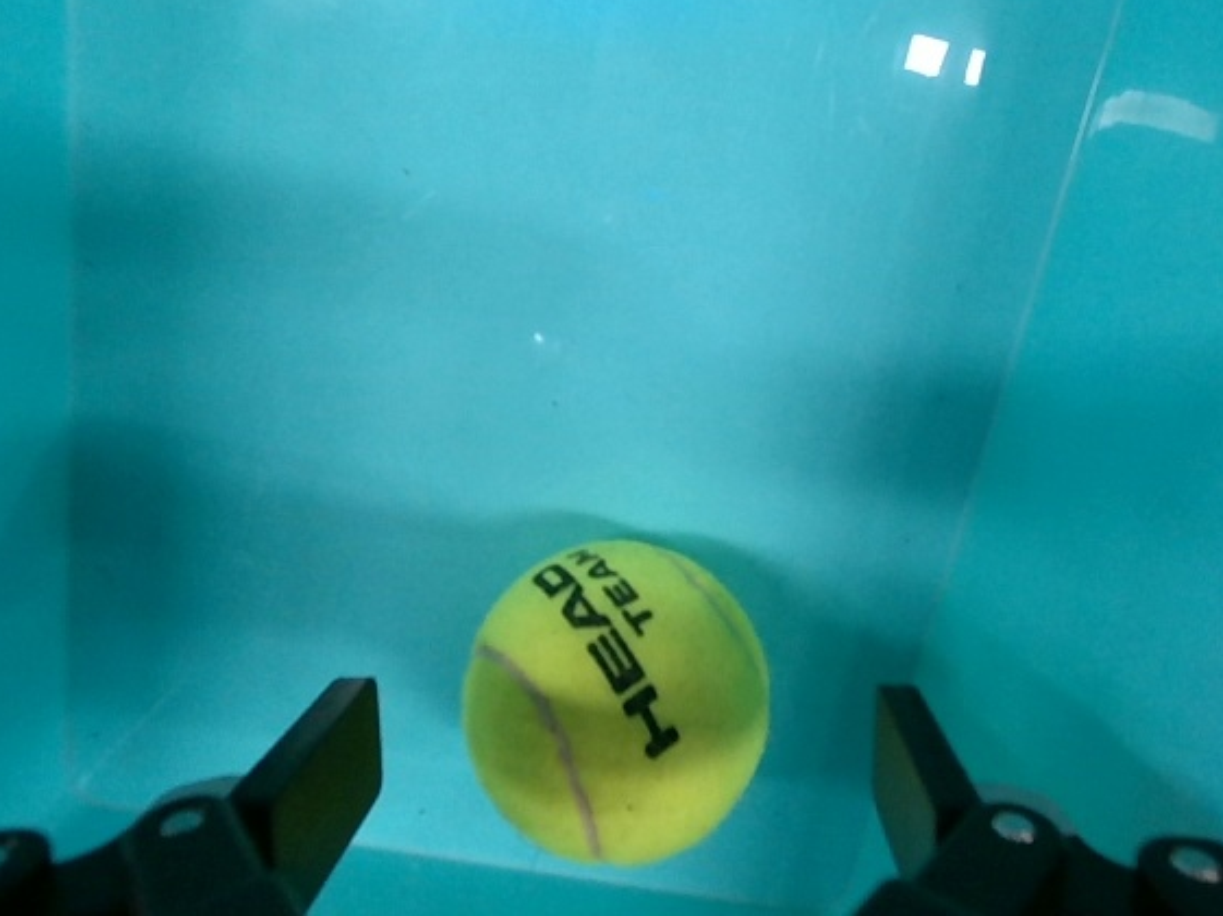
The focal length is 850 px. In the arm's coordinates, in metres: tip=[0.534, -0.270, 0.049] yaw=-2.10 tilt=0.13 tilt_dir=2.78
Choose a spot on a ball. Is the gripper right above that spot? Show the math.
Ball: pixel (615, 698)
Spot straight below the gripper: (634, 703)
Offset right in the picture ≈ -0.003 m
Offset up in the picture ≈ 0.007 m
Picture right, in the arm's axes = (cos(yaw), sin(yaw)) = (cos(-2.10), sin(-2.10)) = (-0.505, -0.863)
Picture up, in the arm's axes = (-sin(yaw), cos(yaw)) = (0.863, -0.505)
Move = offset right × picture right + offset up × picture up = -0.003 × (-0.505, -0.863) + 0.007 × (0.863, -0.505) = (0.008, -0.001) m
New position = tip + move = (0.534, -0.270) + (0.008, -0.001) = (0.542, -0.271) m
Length of the move = √(0.008² + (-0.001)²) = 0.008 m
Lined up (within 0.02 m)? 0.008 < 0.02, so yes
